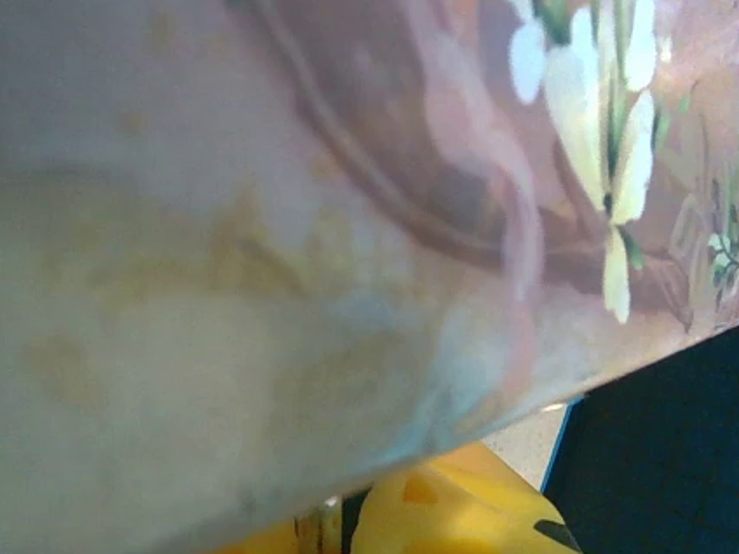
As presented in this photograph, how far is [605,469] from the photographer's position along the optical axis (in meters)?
0.716

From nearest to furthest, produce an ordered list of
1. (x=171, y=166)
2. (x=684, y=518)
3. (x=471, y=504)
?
(x=171, y=166), (x=471, y=504), (x=684, y=518)

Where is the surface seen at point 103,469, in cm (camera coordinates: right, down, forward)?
(-1.8, 1.3, 4.6)

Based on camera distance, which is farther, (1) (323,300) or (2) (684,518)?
(2) (684,518)

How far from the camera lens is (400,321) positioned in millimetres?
65

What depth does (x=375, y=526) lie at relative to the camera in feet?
0.236

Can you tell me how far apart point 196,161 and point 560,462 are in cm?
74.7

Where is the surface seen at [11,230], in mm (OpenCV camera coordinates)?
(-23, -3, 41)

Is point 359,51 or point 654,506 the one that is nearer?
point 359,51

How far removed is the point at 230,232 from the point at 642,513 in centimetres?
73.8

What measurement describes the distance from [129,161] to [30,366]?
0.015 m

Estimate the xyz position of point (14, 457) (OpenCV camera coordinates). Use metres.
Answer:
(-0.022, 0.011, 0.042)

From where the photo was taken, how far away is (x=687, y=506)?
0.678 m

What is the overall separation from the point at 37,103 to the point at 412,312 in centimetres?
3.9

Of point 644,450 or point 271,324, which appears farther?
point 644,450

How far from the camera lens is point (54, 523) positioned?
0.043 m

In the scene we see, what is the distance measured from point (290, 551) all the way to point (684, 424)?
71.0cm

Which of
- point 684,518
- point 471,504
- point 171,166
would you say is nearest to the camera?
point 171,166

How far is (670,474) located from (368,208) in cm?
72.0

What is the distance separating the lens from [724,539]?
0.661 metres

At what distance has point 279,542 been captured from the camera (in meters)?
0.067

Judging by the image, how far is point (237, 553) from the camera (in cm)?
6.4

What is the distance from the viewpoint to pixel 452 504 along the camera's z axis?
3.08 inches
